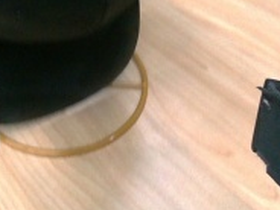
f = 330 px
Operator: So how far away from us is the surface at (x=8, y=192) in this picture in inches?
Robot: approx. 9.3 in
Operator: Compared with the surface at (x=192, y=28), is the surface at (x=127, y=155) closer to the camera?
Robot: yes
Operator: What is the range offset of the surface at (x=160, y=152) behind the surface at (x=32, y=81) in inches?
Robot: approx. 1.5 in
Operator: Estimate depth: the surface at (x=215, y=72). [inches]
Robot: approx. 13.2 in
